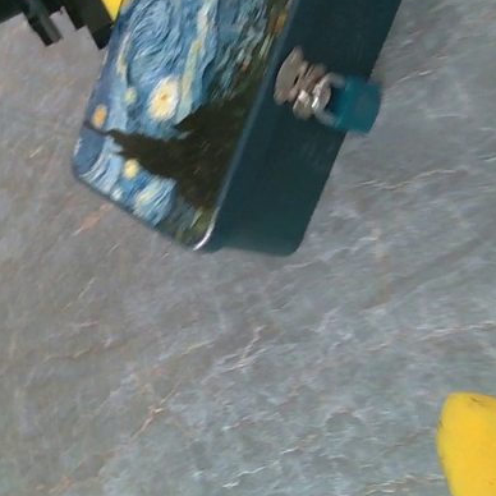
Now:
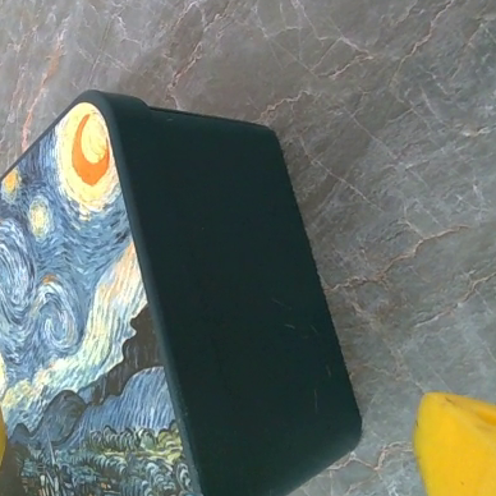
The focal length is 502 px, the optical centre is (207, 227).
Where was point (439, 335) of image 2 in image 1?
out of view
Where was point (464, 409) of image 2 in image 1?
on the gripper
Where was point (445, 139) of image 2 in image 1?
out of view
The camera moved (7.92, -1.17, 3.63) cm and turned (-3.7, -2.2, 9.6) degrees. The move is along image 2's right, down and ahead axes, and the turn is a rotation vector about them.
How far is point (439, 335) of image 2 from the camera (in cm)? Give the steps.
Same point in image 1: out of view, so can't triangulate
Estimated depth: about 14.8 cm
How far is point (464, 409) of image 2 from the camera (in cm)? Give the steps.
Same point in image 1: it moves with the camera, so can't triangulate
Estimated depth: about 8.1 cm
